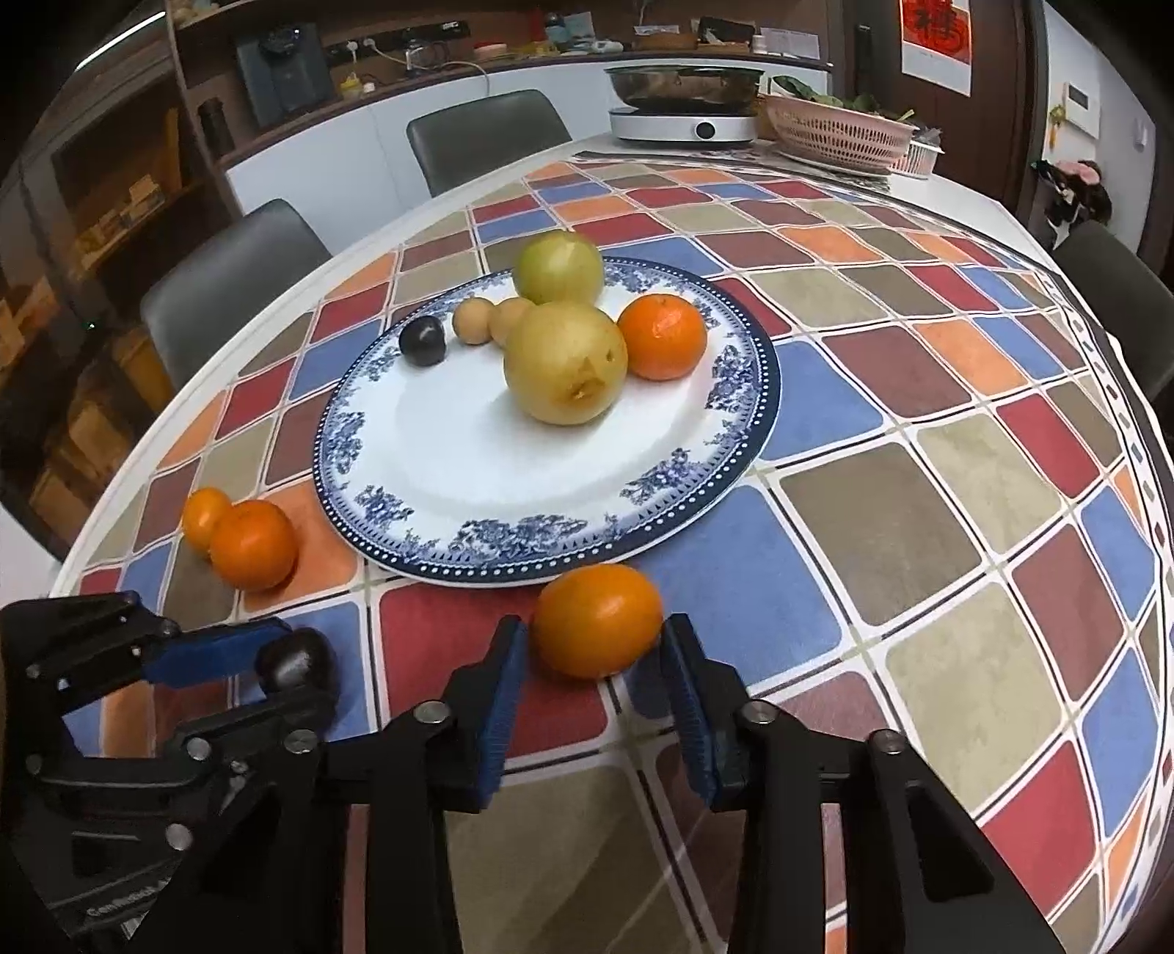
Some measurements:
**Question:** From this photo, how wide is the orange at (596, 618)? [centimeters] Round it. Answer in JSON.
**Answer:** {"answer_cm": 4}

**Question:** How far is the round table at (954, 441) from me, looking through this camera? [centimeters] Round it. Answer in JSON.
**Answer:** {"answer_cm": 16}

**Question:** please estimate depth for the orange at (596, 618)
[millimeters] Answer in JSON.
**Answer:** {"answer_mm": 110}

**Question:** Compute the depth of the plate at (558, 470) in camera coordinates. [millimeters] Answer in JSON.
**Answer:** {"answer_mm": 172}

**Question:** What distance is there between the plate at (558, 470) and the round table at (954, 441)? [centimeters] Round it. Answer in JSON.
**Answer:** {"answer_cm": 18}

